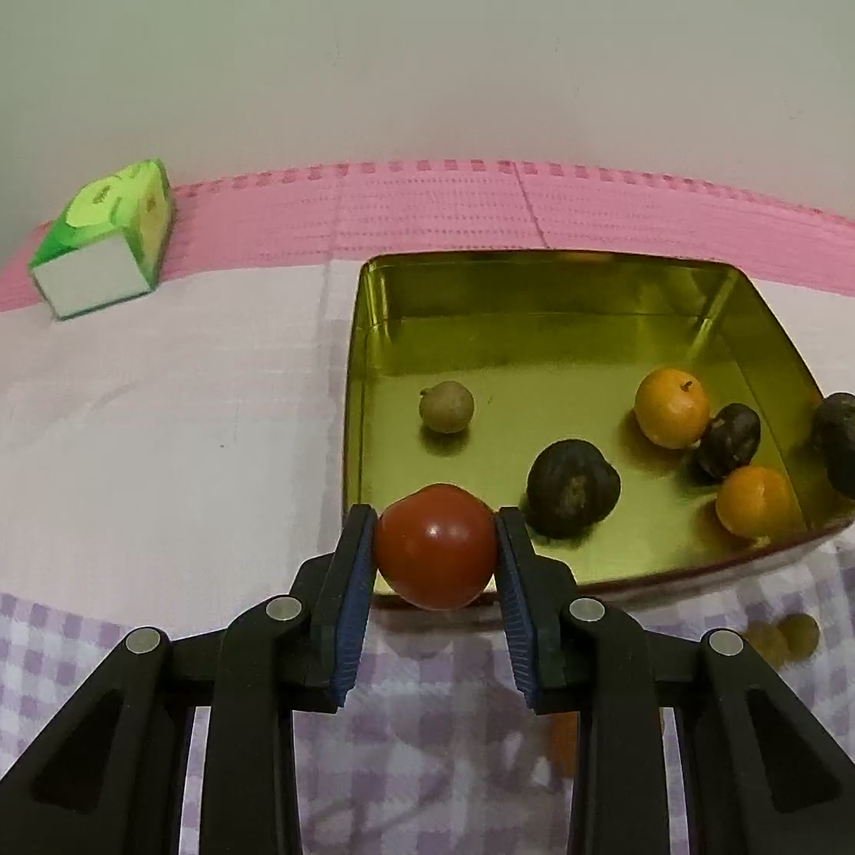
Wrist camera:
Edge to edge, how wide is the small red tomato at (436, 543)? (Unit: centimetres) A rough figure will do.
3 centimetres
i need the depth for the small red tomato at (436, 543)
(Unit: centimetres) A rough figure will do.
10 centimetres
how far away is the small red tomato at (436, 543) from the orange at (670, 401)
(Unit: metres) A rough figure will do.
0.16 metres
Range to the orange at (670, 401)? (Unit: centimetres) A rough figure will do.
21 centimetres
